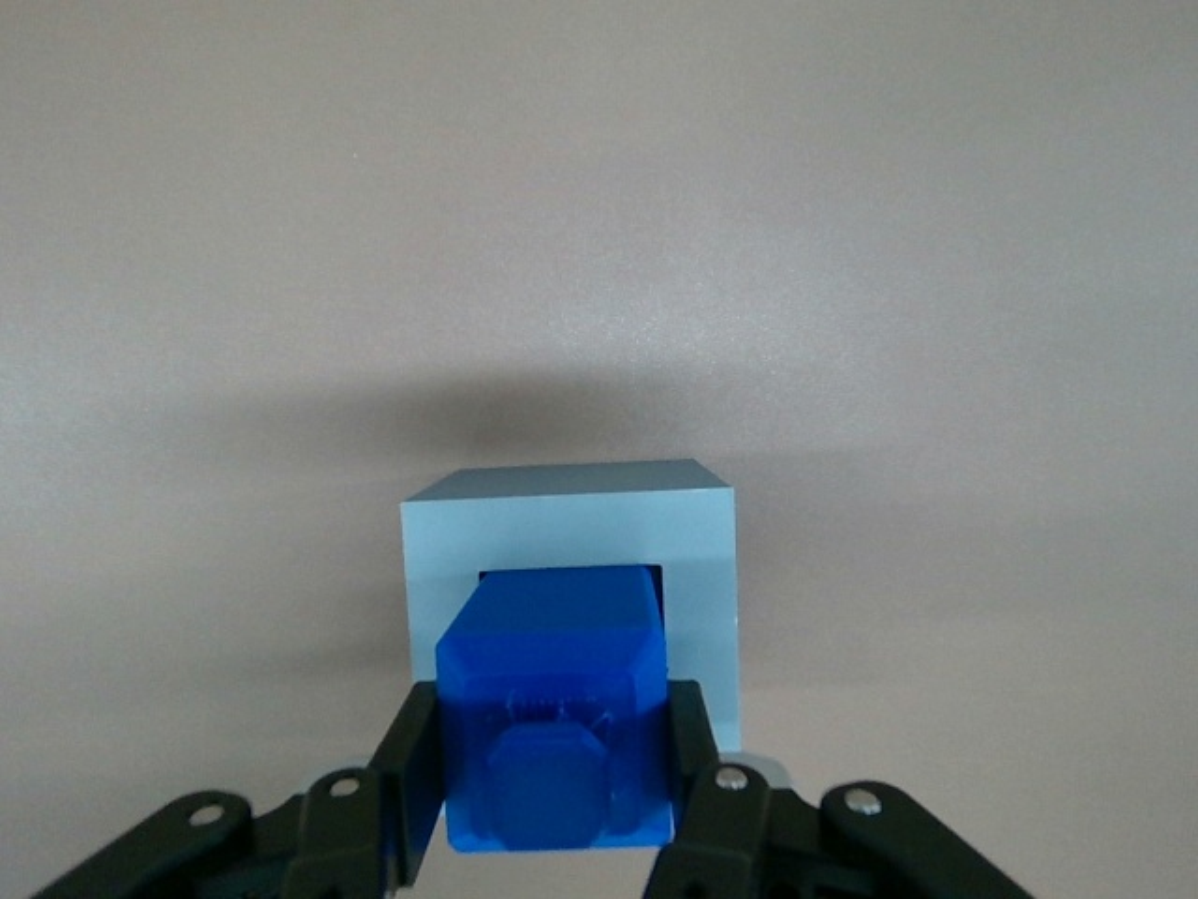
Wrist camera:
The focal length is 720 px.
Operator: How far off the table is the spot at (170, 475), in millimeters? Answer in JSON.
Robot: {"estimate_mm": 0}
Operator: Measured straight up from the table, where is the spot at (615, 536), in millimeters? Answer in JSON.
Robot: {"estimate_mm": 76}
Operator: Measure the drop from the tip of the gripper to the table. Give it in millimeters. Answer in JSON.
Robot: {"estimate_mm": 121}
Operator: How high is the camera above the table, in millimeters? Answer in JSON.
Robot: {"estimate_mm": 271}
